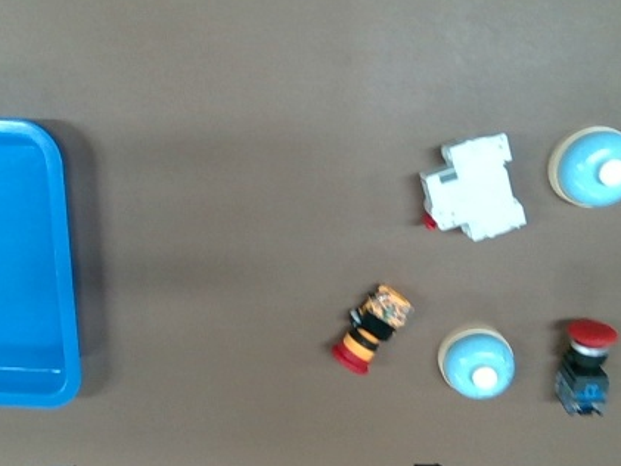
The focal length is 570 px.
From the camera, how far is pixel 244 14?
462 mm

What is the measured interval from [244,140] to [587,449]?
1.412 feet

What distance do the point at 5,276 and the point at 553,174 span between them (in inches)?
19.33

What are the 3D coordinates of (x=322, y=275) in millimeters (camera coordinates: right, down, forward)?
(10, 38, 509)

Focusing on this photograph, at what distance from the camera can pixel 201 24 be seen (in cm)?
46.4

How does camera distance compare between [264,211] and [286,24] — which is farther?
[264,211]

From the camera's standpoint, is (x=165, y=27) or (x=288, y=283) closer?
(x=165, y=27)

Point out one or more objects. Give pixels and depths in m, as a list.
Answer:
- white boxy breaker [477,188]: 0.454 m
- striped button [372,325]: 0.488 m
- red-capped switch [583,363]: 0.487 m

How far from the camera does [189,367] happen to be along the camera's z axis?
1.747 ft

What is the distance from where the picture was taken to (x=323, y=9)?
1.509 feet

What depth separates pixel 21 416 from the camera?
55.0cm

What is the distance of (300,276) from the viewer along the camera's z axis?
510 mm

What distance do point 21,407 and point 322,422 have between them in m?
0.302

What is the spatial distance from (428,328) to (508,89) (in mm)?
212

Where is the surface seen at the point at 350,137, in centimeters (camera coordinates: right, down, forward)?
(3.2, -7.8, 48.2)

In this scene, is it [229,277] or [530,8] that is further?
[229,277]

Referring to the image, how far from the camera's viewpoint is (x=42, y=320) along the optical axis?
0.524 metres

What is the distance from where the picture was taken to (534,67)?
466 millimetres
